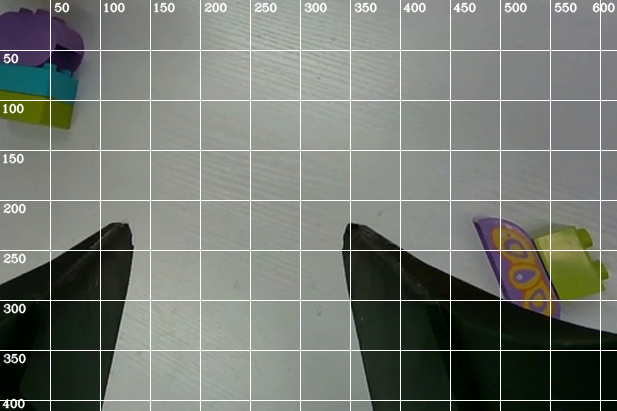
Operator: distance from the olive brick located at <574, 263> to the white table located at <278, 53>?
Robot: Straight line: 7.7 in.
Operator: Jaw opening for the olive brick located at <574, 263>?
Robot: The olive brick located at <574, 263>: about 0.8 in.
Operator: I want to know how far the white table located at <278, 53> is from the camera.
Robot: 12.5 in from the camera.
